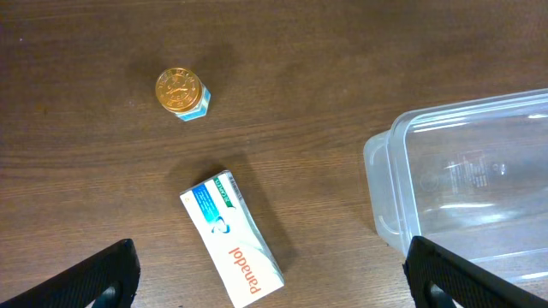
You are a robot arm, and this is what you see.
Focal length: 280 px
closer to TCP (the container at x=457, y=161/the gold lid): The gold lid.
